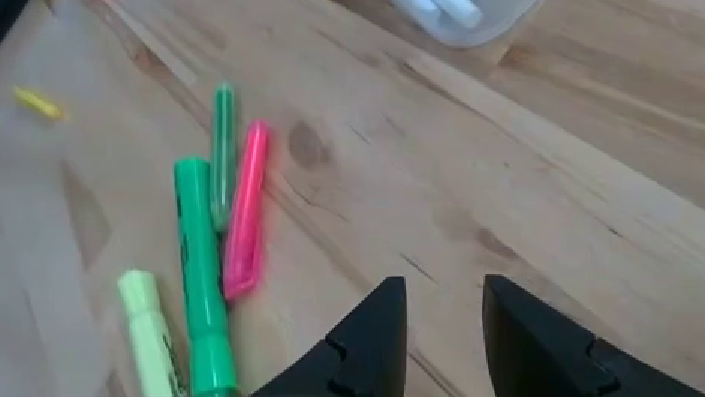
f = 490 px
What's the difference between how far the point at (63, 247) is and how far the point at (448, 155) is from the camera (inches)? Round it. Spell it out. Six inches.
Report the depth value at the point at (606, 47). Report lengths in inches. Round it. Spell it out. Six inches.
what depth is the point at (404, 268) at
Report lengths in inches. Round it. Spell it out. Seven inches.
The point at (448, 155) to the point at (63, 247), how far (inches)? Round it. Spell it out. Eleven inches.
